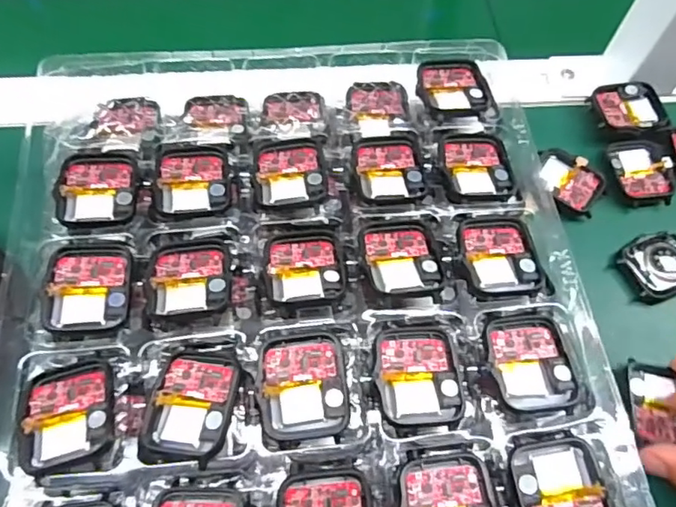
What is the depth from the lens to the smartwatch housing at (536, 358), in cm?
25.0
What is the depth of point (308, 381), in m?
0.229
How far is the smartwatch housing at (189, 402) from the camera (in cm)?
23.0
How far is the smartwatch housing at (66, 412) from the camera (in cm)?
22.6
